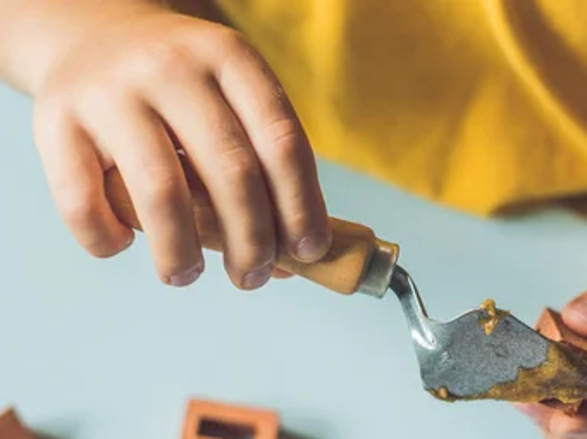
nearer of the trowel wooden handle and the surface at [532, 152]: the trowel wooden handle
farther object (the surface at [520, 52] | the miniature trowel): the surface at [520, 52]
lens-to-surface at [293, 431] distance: 18.3 inches
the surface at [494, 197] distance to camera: 21.2 inches
